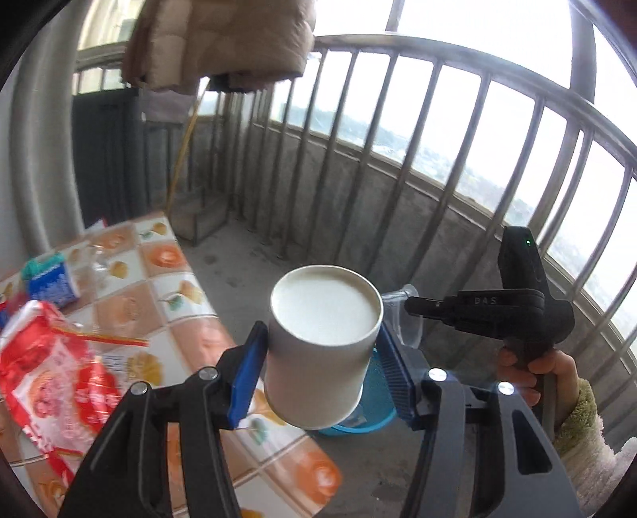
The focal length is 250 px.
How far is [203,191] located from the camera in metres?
1.303

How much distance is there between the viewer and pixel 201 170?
1.388m

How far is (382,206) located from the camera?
0.869 meters

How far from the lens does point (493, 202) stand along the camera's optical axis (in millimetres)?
540

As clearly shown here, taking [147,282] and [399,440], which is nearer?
[147,282]

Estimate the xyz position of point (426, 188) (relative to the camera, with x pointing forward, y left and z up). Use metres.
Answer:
(0.725, -0.356, 0.265)

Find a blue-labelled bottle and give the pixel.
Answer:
[52,279]

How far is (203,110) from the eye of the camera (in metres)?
1.139

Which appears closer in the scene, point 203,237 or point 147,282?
point 147,282

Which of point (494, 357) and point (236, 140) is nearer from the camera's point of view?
point (494, 357)

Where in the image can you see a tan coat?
(215, 44)

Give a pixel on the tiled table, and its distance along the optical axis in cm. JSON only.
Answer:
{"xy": [187, 303], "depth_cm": 29.5}

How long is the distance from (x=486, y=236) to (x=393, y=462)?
69.6 centimetres

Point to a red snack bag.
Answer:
(52, 379)

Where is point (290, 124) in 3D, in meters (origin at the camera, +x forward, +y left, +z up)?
(0.923, 0.124, 0.625)

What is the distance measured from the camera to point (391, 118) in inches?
24.93

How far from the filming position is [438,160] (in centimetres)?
59.5

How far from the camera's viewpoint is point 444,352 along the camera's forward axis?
82.4 centimetres

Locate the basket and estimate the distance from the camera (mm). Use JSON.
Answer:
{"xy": [374, 414], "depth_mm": 556}

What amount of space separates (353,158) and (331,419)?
90.8 cm

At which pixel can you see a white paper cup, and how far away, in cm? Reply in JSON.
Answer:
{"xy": [323, 343], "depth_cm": 9.3}

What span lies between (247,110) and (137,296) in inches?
48.77

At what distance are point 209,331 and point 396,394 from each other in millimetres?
257
